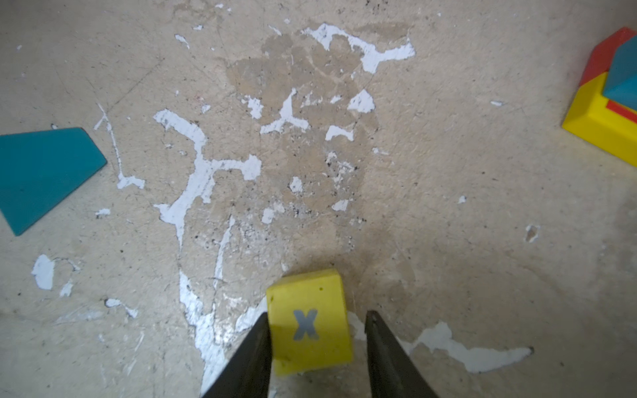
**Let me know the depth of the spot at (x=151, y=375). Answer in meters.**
Around 0.108 meters.

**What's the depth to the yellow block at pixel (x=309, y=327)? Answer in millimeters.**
Around 83 millimeters.

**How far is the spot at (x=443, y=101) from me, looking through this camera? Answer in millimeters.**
Around 132 millimeters.

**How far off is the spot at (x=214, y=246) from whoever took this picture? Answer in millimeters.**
Around 119 millimeters.

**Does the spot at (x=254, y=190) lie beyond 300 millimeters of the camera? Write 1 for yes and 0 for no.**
0

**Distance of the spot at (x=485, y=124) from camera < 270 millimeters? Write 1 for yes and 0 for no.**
1

